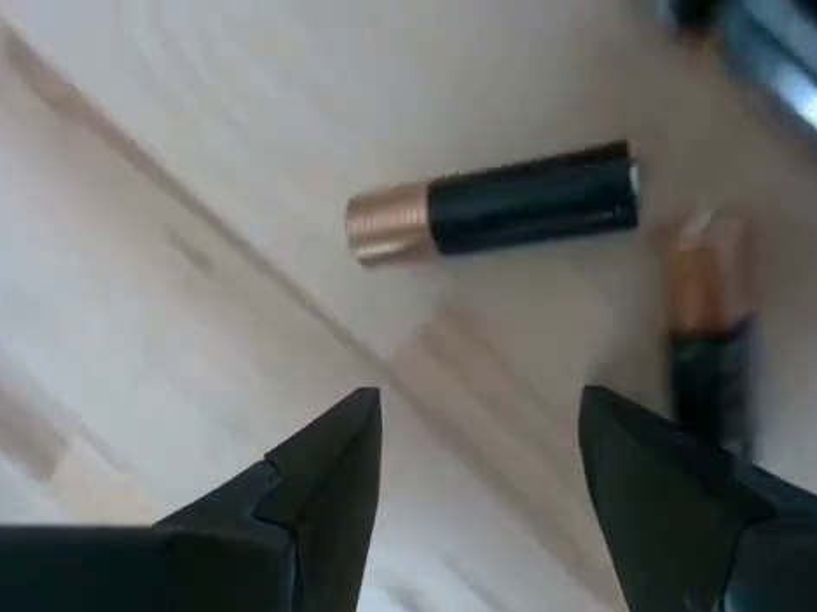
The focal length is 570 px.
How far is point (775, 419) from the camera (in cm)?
9.8
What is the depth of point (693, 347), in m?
0.10
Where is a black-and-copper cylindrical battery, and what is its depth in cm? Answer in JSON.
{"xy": [562, 197], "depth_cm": 9.1}
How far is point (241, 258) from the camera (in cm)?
12.6
